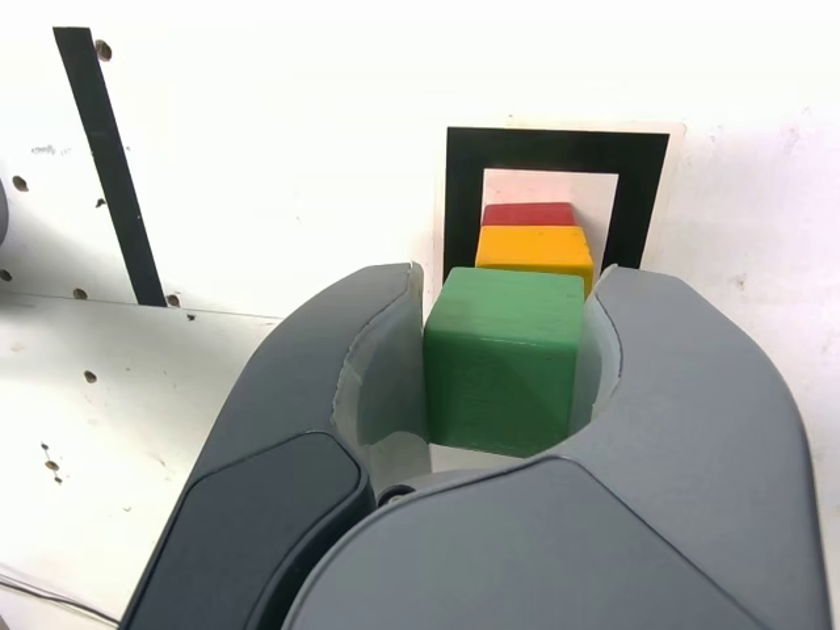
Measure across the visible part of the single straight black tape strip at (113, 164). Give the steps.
Actual size ≈ 14.8 cm
Edge pixels: (72, 28), (156, 304)
Size in pixels = √((156 − 72)² + (304 − 28)²) = 288 px
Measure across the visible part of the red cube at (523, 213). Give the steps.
Actual size ≈ 4.1 cm
Edge pixels: (483, 214), (574, 213)
Size in pixels = √((574 − 483)² + (214 − 213)²) = 91 px
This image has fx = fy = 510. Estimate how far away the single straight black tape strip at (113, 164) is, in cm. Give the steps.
Depth = focal length × actual size / size in pixels = 510 × 14.8 / 288 = 26.2 cm
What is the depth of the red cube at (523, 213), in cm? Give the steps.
Depth = focal length × actual size / size in pixels = 510 × 4.1 / 91 = 23.0 cm
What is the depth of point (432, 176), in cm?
24.7
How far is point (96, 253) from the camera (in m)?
0.302
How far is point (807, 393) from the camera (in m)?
0.269
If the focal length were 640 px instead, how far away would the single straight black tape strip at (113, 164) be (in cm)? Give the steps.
Depth = focal length × actual size / size in pixels = 640 × 14.8 / 288 = 32.9 cm
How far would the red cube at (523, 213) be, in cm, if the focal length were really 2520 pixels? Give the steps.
Depth = focal length × actual size / size in pixels = 2520 × 4.1 / 91 = 113.5 cm
